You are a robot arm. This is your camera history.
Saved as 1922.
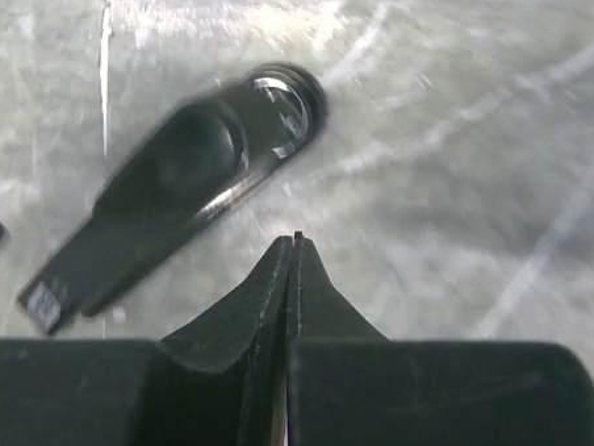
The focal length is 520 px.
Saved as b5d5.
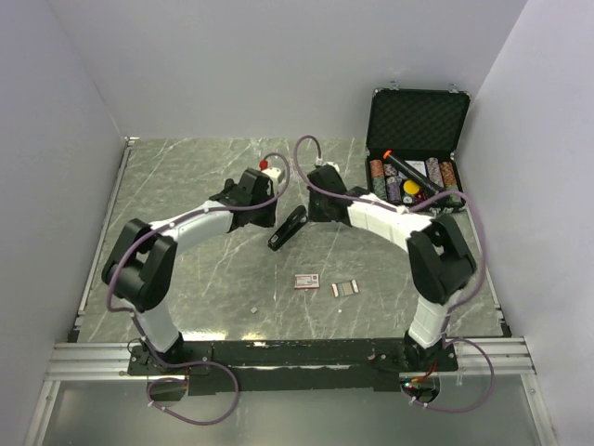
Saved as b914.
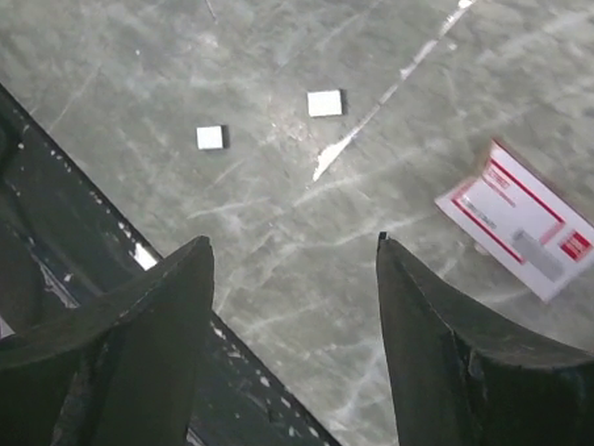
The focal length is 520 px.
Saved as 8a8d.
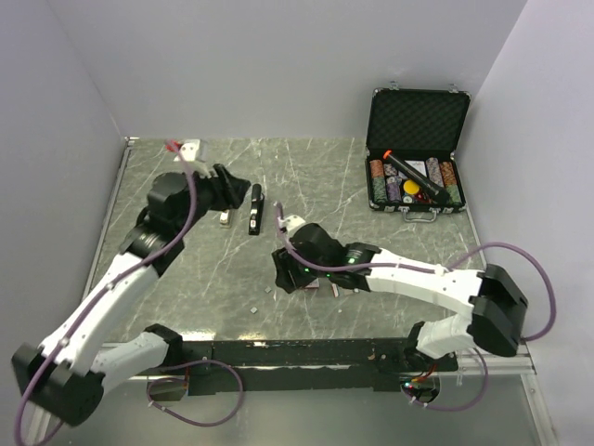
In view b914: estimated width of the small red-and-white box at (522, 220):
3.8 centimeters
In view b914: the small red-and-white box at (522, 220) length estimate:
6.3 centimeters
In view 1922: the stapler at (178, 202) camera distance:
15.0 centimeters
